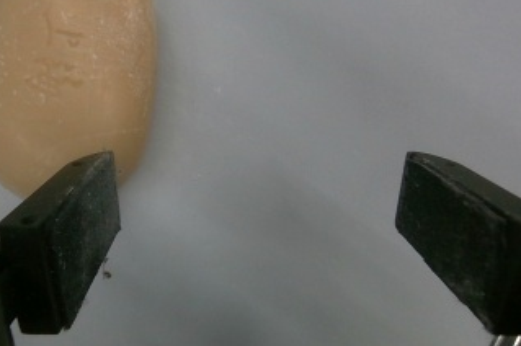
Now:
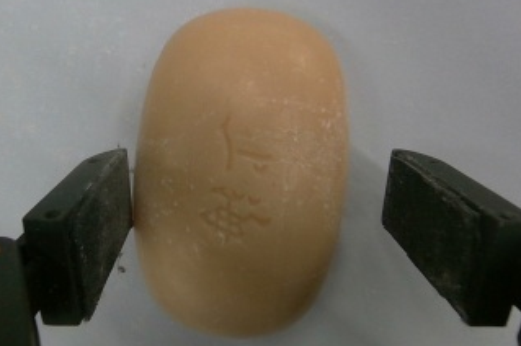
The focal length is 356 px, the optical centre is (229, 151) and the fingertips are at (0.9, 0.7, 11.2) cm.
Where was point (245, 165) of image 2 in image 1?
[61, 41]
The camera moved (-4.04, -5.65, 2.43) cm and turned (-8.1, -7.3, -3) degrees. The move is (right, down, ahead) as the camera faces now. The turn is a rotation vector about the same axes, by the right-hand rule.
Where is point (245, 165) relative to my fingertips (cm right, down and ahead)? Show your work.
Match in image 1: (61, 41)
Lens distortion: small
Corrected for the turn = (61, 41) rotated by (8.1, 7.3, 3) degrees = (113, -18)
Shift in y = -18 − 165 = -183 px
Pixels from centre = -18 − 151 = -169 px
Depth = (focal length × move down − pixels from centre × move ahead) ÷ shift = (356 × (-5.65) − (-169) × 2.43) ÷ (-183) = (-2011.4 − (-410.67)) ÷ (-183) = -1600.73 ÷ (-183) = 8.7 cm
Right of the camera = (x − centre x) × depth ÷ focal length = (245 − 229) × 8.7 ÷ 356 = 0.4 cm
Down from the camera = (y − centre y) × depth ÷ focal length = (165 − 151) × 8.7 ÷ 356 = 0.3 cm
Offset = (right, down, depth) − fingertips = (0.4, 0.3, 8.7) − (0.9, 0.7, 11.2) = (-0.5, -0.4, -2.5) cm
Between the fingers? maybe
